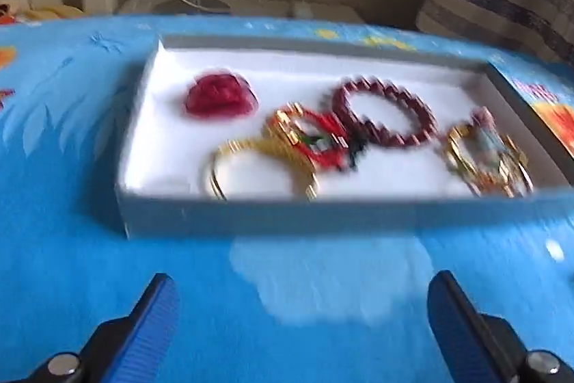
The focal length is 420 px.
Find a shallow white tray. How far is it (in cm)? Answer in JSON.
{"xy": [347, 213], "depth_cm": 20.3}
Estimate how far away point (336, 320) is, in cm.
18.2
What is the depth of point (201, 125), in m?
0.27
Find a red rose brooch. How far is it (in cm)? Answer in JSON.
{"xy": [219, 96], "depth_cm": 26.0}
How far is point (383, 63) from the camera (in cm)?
34.0
